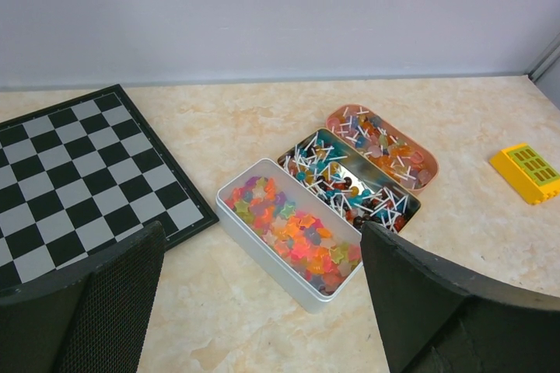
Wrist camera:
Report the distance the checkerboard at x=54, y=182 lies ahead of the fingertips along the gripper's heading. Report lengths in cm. Approximately 21.4cm.
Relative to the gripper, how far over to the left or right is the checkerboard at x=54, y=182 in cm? About 28.2cm left.
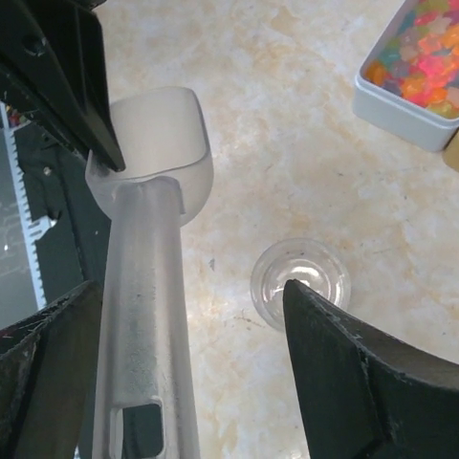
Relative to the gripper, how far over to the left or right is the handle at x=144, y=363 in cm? About 1.3cm left.
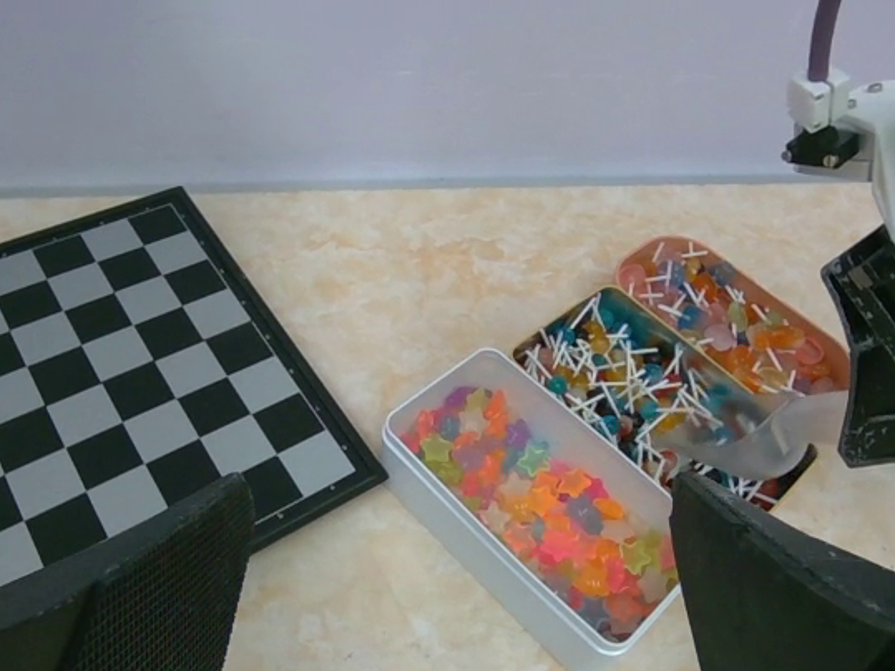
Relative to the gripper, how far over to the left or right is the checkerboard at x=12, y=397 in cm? About 28.7cm left.
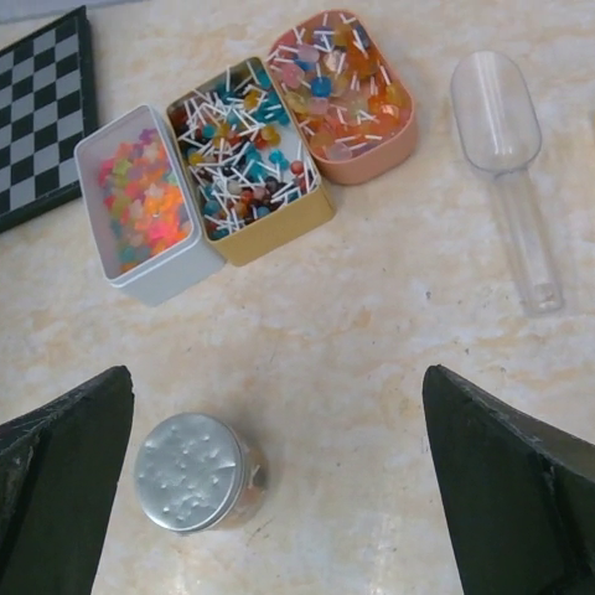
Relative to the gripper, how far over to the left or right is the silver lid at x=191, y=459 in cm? About 6.8cm left.
